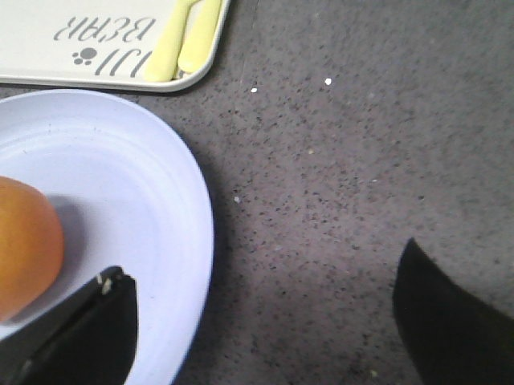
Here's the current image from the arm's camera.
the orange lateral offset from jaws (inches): left 4
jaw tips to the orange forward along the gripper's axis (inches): 3
